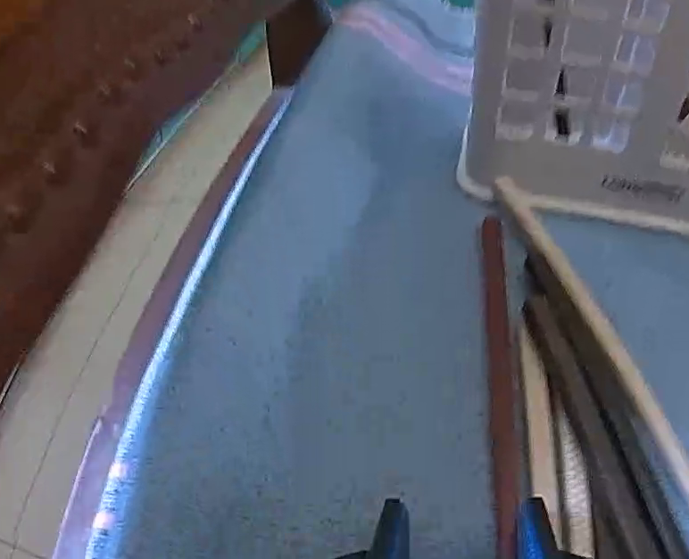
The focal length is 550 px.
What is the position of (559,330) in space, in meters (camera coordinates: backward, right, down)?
(-0.151, 0.062, 0.014)

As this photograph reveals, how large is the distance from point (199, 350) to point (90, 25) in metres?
0.094

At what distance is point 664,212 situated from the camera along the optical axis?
0.188 meters

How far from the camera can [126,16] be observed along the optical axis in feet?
0.420

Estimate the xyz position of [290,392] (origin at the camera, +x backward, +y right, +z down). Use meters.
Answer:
(-0.146, -0.015, 0.030)

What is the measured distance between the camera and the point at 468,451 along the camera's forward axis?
132 millimetres

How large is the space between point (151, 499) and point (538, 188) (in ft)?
0.551

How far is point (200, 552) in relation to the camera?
117mm

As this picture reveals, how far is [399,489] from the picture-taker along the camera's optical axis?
0.415 feet

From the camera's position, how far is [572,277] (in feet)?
0.538

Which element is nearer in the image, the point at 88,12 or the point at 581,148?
the point at 88,12

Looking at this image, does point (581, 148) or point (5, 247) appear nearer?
point (5, 247)

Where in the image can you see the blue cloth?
(306, 359)

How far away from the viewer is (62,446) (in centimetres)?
65.1

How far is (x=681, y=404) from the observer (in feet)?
0.440

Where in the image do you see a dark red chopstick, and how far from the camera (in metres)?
(497,359), 0.149 metres

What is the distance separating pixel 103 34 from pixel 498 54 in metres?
0.121

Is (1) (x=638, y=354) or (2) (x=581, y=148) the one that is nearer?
(1) (x=638, y=354)

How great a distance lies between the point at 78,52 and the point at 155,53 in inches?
1.28

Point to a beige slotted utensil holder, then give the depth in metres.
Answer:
[671, 47], 0.146 metres
